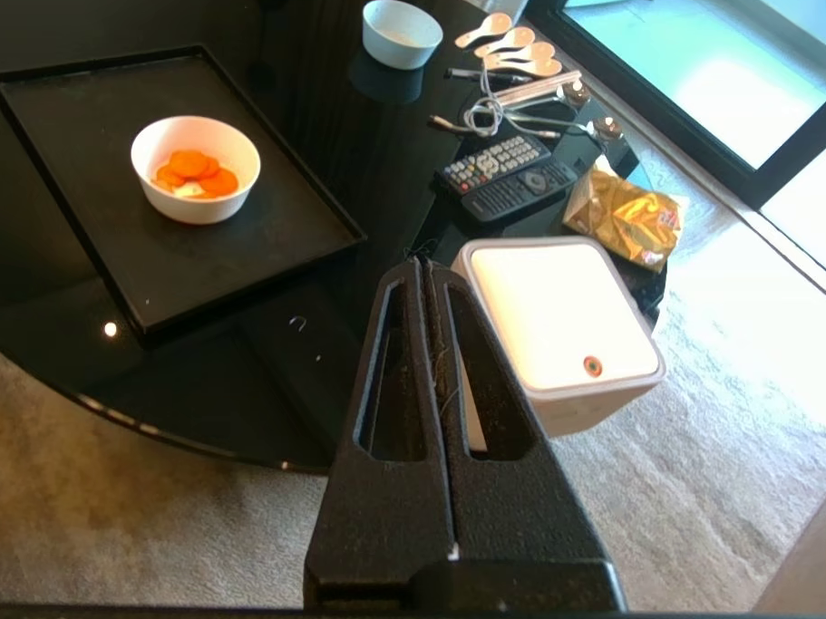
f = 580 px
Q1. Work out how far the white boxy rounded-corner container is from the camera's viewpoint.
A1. 49.9 centimetres

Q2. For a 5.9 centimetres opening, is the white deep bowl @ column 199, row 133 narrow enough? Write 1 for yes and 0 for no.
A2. 0

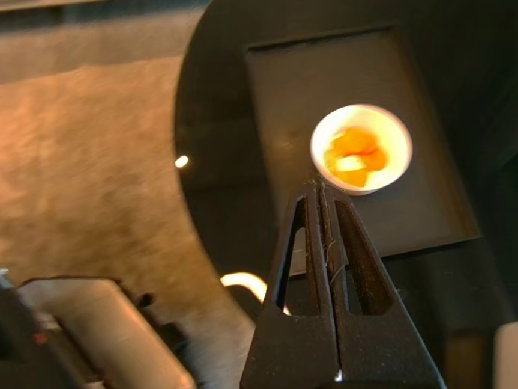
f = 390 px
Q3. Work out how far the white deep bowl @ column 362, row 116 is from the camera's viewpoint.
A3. 51.0 centimetres

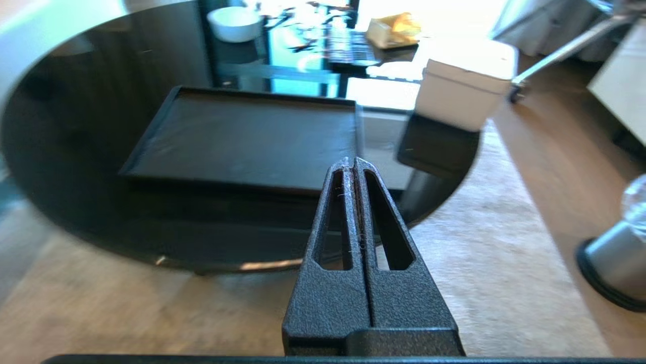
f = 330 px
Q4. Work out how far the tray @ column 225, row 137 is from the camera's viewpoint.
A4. 54.8 centimetres

